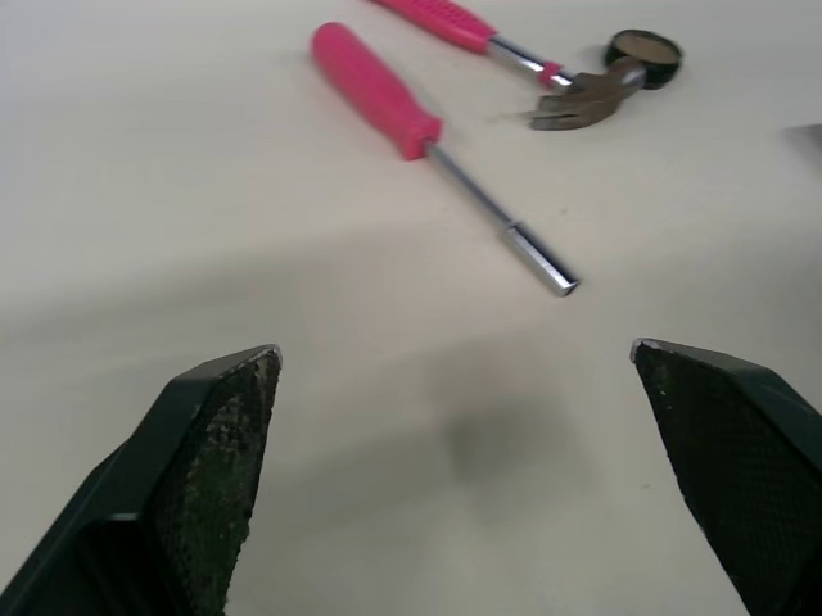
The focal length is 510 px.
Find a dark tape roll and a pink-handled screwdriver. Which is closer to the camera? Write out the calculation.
Dark tape roll: pixel (658, 51), depth ≈ 25.0 cm
Pink-handled screwdriver: pixel (352, 67), depth ≈ 20.2 cm
Compare the depths: 20.2 < 25.0
Closer: pink-handled screwdriver
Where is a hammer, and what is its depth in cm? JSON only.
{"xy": [586, 96], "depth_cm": 21.8}
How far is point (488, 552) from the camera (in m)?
0.12
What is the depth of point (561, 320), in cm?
16.0
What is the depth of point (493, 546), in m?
0.12
